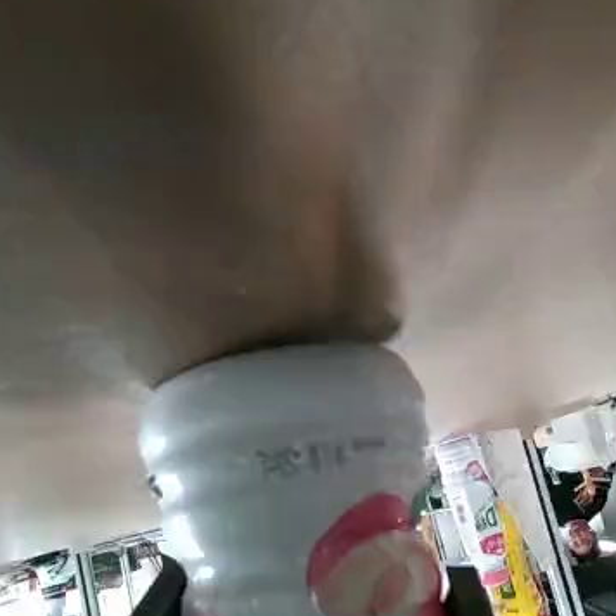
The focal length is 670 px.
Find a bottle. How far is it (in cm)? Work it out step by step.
Pixel: (296, 519)
Opposite edges: (189, 578), (430, 553)
Size in the image = √((430 - 189)² + (578 - 553)²) = 242 px
True size ≈ 4.4 cm
Distance = focal length · true size / size in the image = 670 · 4.4 / 242 = 12.2 cm
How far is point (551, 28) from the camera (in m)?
0.054
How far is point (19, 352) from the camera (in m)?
0.096
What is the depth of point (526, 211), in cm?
9.2
